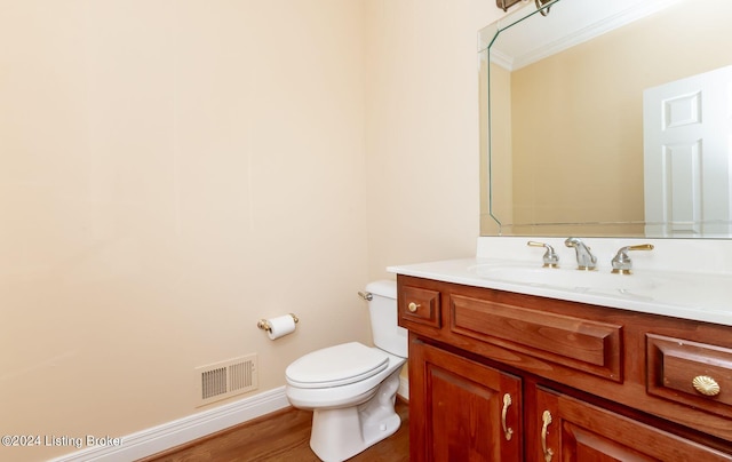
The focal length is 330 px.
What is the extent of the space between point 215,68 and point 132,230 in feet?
2.86

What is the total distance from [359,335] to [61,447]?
1447 millimetres

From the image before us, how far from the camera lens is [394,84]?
1.92 meters

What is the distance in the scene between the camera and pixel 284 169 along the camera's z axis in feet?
6.05

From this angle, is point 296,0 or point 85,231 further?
point 296,0

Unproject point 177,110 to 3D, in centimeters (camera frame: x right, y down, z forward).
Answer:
(-88, -57, 156)

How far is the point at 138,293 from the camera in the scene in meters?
1.47

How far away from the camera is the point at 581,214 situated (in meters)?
1.24

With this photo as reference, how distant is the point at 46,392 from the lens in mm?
1301

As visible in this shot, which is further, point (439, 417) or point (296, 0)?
point (296, 0)

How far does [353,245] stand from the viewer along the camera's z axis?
6.97ft

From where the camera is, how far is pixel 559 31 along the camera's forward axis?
1.30m

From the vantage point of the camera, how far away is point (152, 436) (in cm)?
149

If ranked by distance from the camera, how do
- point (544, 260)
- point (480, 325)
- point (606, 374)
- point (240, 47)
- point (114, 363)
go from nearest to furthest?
point (606, 374)
point (480, 325)
point (544, 260)
point (114, 363)
point (240, 47)

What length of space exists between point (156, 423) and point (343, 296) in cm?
110

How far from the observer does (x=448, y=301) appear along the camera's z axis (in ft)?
3.32

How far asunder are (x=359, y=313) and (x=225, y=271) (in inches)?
34.8

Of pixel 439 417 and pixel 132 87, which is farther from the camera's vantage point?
pixel 132 87

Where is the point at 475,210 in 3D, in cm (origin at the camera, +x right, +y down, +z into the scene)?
(50, -9, 152)

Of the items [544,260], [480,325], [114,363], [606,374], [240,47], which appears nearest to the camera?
[606,374]

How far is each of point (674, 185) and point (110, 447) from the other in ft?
7.62

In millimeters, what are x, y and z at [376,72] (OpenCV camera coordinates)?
(67, -977, 2051)

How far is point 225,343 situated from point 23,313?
2.52 feet
